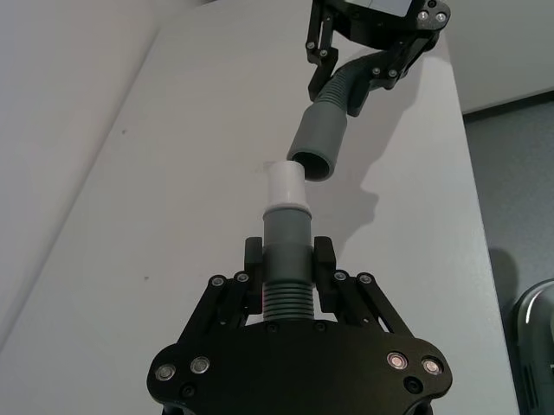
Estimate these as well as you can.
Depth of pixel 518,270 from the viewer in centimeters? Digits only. 100.1
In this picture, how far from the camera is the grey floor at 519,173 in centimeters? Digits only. 115.7
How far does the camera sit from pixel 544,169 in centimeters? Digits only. 113.7
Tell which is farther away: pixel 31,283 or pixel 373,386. pixel 31,283
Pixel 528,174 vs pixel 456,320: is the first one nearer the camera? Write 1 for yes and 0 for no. 0
